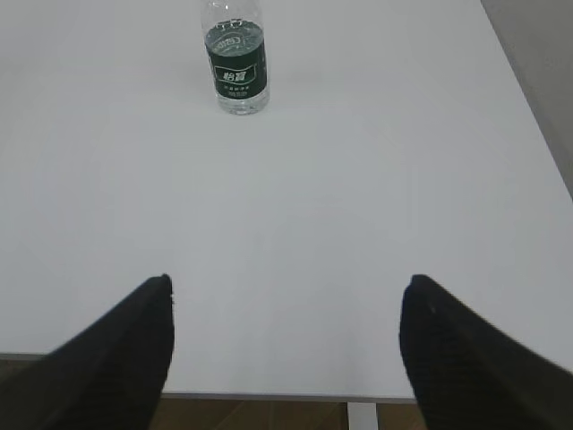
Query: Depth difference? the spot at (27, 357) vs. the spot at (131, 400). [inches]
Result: 9.5
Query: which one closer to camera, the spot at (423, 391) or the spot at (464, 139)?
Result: spot at (423, 391)
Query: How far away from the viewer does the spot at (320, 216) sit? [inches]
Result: 15.9
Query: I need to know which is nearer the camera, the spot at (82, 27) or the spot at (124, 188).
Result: spot at (124, 188)
